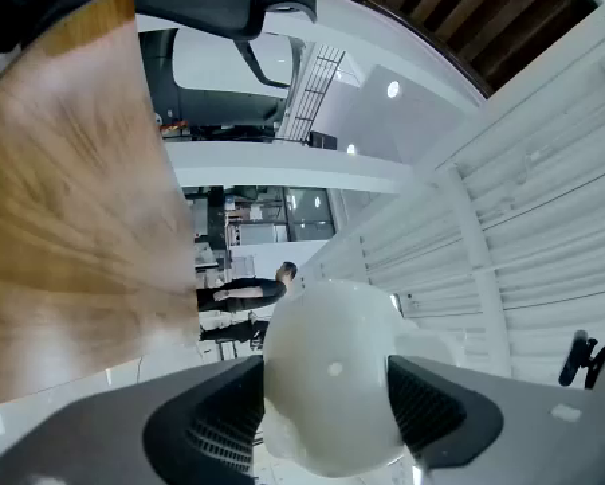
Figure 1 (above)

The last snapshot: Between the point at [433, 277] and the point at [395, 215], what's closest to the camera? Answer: Closer: the point at [433, 277]
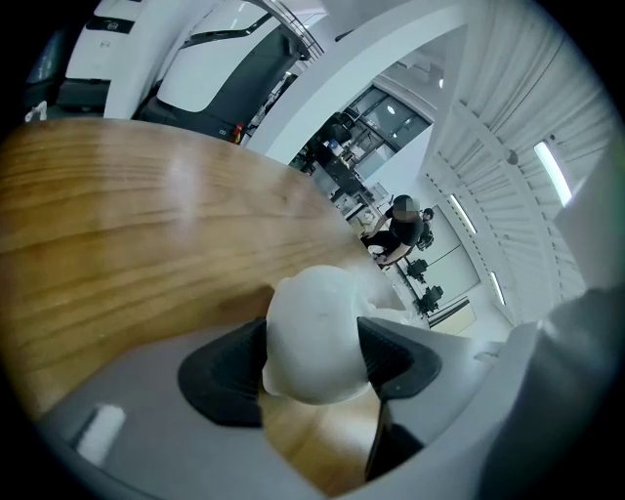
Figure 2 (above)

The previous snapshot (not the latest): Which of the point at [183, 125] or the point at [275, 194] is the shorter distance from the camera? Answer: Going with the point at [183, 125].
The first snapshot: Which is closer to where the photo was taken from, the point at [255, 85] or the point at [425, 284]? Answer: Should be the point at [255, 85].
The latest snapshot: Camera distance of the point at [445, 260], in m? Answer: It's roughly 3.87 metres from the lens.
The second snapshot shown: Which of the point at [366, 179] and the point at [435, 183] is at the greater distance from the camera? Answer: The point at [366, 179] is deeper.
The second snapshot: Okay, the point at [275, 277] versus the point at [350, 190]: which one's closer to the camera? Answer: The closer one is the point at [275, 277].
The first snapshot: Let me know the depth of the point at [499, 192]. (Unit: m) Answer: The camera is 1.20 metres from the point at [499, 192].
